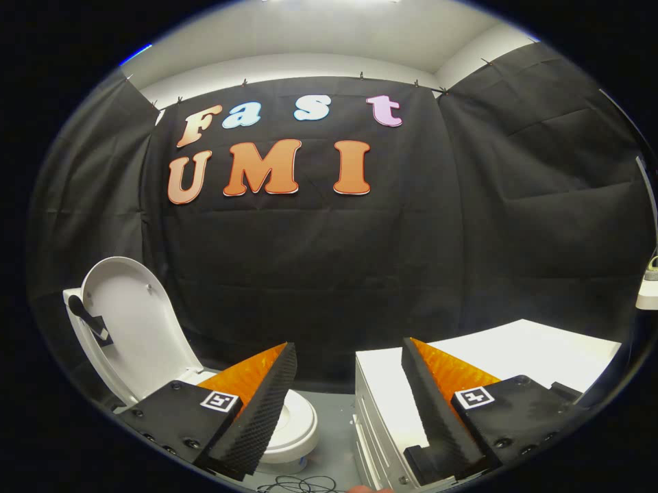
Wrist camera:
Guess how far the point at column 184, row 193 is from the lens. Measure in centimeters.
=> 117.4cm.
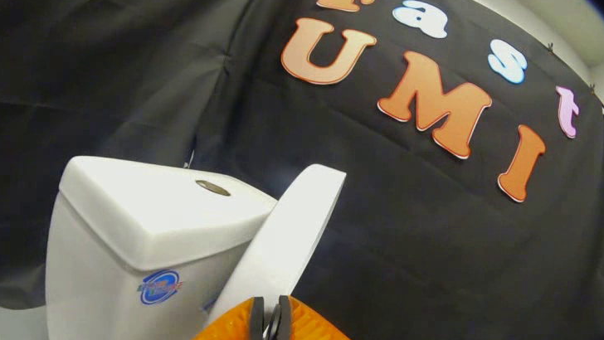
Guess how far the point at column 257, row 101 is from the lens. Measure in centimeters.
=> 122.9cm.
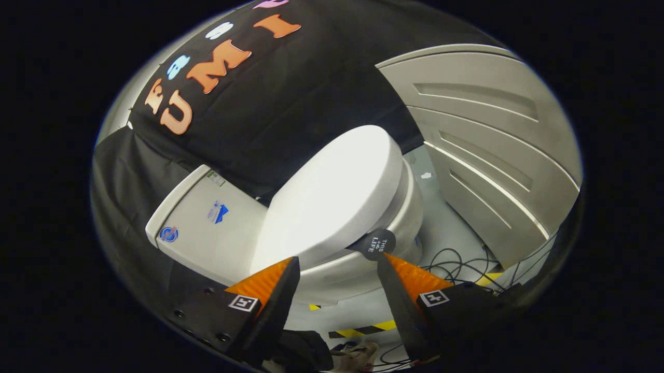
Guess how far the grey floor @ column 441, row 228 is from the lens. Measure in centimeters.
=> 49.6cm.
